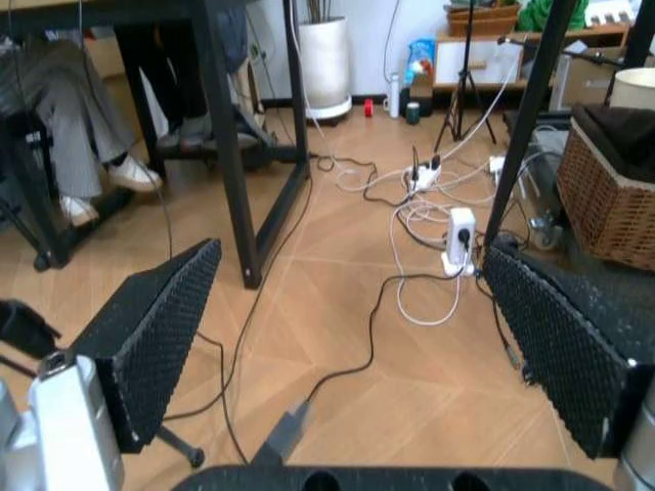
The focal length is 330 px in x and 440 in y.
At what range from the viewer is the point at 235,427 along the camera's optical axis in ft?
2.67

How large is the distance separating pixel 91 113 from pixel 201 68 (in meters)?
0.76

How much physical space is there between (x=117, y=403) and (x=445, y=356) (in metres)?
0.91

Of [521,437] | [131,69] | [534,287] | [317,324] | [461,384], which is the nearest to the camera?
[534,287]

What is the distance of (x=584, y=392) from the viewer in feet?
0.26

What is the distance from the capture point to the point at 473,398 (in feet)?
2.66

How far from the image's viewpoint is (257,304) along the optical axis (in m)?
1.11

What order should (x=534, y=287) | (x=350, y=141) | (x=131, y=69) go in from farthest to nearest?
1. (x=350, y=141)
2. (x=131, y=69)
3. (x=534, y=287)

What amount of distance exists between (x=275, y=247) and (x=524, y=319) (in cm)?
125.9

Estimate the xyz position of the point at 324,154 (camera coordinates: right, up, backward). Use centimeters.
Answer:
(-1.5, 40.4, -193.4)

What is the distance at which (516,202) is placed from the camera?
1.38 metres

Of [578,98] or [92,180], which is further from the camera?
[578,98]

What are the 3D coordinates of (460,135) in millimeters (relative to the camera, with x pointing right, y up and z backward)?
(757, 479, -1890)

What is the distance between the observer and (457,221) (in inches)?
41.92

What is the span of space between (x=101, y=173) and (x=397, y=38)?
193.7cm

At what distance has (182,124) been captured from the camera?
1.72 m

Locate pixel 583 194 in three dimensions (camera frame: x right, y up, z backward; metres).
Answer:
(0.748, 0.115, -0.962)

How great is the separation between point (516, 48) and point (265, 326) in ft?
6.15

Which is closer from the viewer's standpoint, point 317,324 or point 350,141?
point 317,324

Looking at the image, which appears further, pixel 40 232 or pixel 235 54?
pixel 235 54

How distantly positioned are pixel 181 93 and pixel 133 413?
1.80 m

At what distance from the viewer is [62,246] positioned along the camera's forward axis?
1336 millimetres

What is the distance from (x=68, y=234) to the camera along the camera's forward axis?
1369mm
